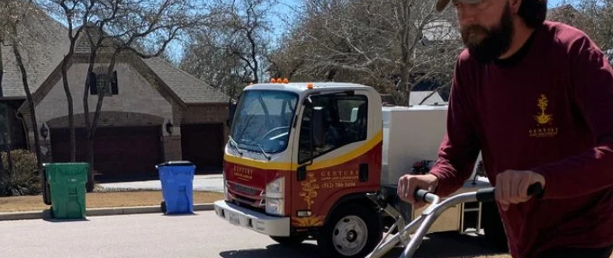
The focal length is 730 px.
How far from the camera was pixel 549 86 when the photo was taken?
8.62ft

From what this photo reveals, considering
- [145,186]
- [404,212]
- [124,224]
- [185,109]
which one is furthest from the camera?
[185,109]

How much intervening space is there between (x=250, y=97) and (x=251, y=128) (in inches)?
19.9

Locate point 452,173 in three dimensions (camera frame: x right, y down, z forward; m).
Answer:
(0.63, 0.19, 3.13)

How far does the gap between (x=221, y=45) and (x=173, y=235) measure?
2559cm

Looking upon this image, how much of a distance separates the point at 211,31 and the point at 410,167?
15.7m

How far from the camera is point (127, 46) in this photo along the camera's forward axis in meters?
23.2

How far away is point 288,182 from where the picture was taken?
902 cm

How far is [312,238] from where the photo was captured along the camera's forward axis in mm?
10255

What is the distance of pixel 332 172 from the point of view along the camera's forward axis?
364 inches

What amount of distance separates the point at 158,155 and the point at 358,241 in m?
24.2

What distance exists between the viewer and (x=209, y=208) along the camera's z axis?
15596 mm

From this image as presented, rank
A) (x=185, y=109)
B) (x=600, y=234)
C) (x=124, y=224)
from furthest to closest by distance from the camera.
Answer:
(x=185, y=109) > (x=124, y=224) > (x=600, y=234)

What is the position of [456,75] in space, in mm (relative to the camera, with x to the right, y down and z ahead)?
(646, -228, 3123)

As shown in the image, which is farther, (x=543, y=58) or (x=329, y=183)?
(x=329, y=183)

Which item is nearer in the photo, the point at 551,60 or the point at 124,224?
the point at 551,60

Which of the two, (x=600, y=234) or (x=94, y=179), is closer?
(x=600, y=234)

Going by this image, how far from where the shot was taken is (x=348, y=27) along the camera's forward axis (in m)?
17.4

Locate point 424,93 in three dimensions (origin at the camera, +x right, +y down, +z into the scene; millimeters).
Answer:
(3487, -1065, 21511)

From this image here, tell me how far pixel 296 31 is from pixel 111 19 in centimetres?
599

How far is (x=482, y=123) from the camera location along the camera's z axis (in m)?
3.00

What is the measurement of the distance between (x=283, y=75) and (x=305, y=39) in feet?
36.2

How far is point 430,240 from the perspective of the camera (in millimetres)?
11462
